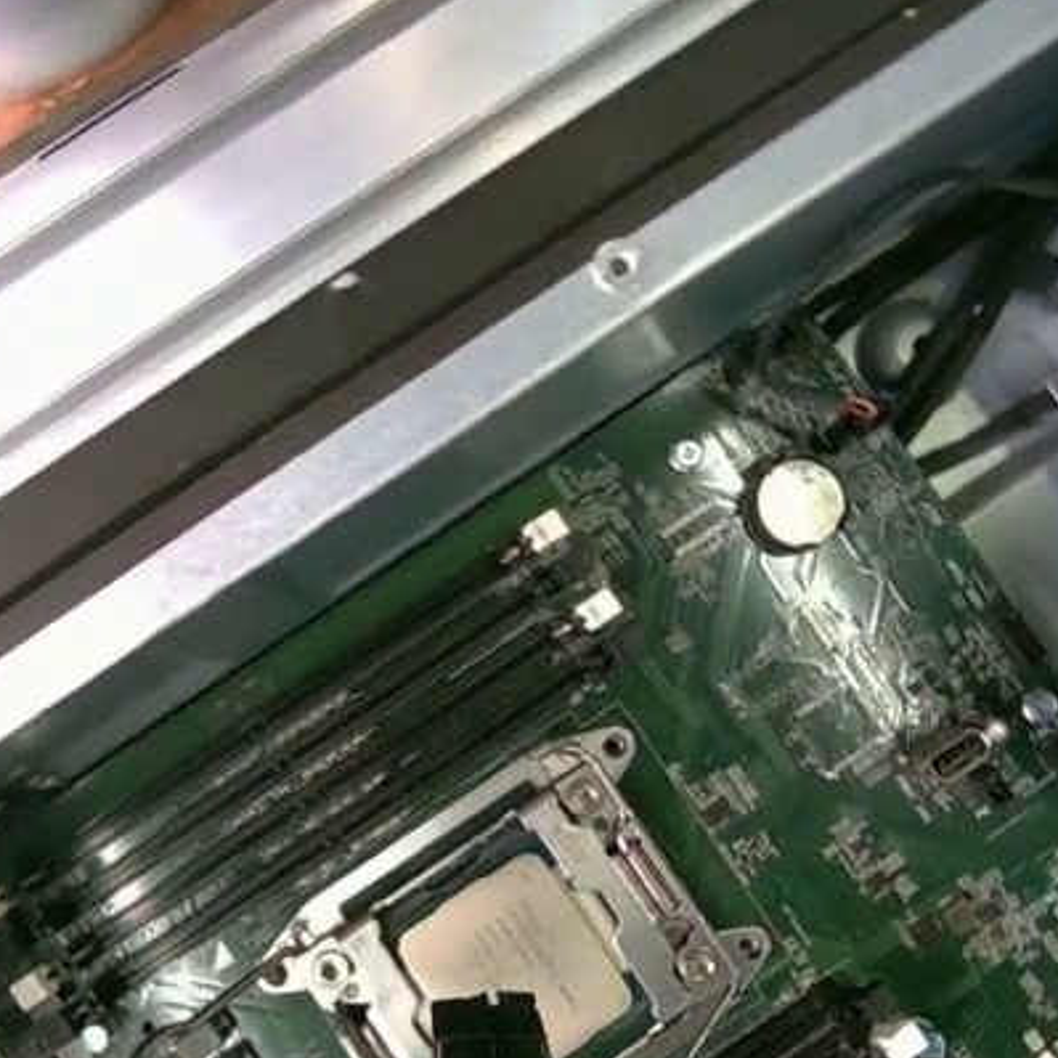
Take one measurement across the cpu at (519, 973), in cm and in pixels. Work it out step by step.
True span ≈ 4.4 cm
Opposite edges: (459, 891), (575, 1049)
Apparent span = √((575 - 459)² + (1049 - 891)²) = 196 px
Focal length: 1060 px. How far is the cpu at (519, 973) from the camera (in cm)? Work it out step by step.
Depth = focal length · true span / apparent span = 1060 · 4.4 / 196 = 23.8 cm
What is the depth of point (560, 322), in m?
0.096
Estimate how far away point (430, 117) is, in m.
0.273
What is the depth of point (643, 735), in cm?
24.4
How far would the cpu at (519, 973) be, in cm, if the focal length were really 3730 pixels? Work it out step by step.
Depth = focal length · true span / apparent span = 3730 · 4.4 / 196 = 83.7 cm
